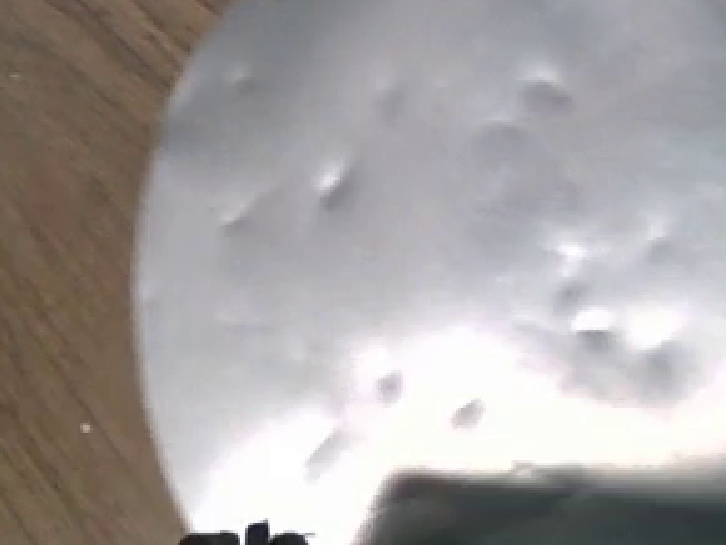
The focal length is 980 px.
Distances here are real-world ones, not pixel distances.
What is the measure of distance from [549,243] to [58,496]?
0.690 ft

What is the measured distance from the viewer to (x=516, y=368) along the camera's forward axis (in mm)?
89

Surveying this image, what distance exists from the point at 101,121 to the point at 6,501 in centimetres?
12.1

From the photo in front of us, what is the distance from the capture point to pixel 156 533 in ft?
0.781

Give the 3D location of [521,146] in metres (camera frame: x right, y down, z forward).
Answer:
(0.013, -0.011, 0.087)

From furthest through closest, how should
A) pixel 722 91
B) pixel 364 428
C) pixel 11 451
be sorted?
pixel 11 451 > pixel 364 428 > pixel 722 91

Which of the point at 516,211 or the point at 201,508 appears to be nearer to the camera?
the point at 516,211

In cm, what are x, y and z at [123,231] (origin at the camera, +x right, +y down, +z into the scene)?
(-5.7, -1.0, 23.0)

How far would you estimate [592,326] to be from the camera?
85 mm

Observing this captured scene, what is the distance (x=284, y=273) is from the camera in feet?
0.345

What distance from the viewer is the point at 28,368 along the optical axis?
26.1 centimetres

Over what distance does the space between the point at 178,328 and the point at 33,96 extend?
0.151 m

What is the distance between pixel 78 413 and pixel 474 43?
191 mm

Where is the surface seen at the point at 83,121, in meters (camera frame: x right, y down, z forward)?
(-0.069, -0.037, 0.233)

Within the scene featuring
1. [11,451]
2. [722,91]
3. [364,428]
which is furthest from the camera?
[11,451]

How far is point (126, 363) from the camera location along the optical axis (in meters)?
0.236

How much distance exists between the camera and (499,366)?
3.55 inches

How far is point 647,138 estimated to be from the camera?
0.081 meters

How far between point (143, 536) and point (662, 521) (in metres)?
0.184

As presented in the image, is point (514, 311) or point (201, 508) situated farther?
point (201, 508)

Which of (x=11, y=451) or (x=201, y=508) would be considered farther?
(x=11, y=451)

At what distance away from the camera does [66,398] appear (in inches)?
9.93

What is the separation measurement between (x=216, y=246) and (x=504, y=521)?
44 mm
